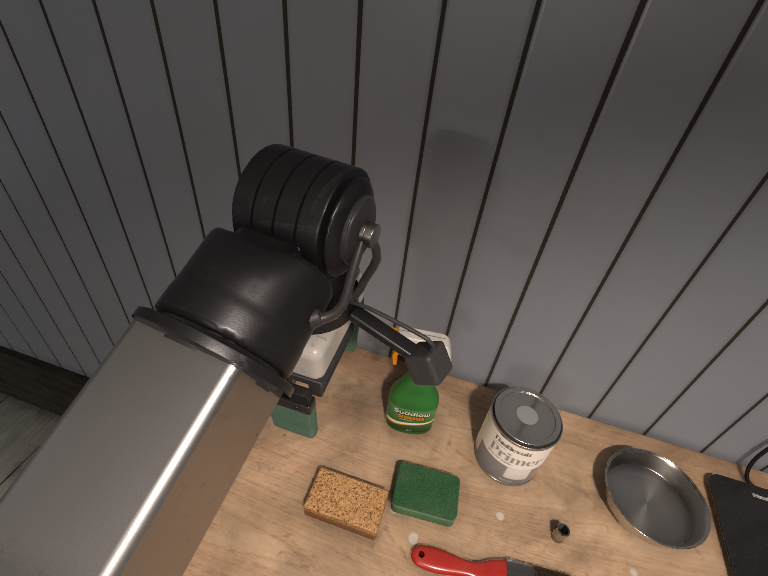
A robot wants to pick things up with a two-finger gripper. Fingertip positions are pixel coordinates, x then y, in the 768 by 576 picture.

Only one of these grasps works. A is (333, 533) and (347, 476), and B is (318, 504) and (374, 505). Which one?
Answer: A

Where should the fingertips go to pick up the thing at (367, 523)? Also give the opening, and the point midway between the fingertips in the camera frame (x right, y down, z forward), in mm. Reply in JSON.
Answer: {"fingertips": [[317, 529], [333, 469]], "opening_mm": 89, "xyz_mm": [-86, 313, 637]}

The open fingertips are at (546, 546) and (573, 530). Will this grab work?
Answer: Yes

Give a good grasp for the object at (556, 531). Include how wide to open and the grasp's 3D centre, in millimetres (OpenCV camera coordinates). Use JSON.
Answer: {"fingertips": [[547, 523], [569, 548]], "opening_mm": 40, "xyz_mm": [255, 363, 627]}

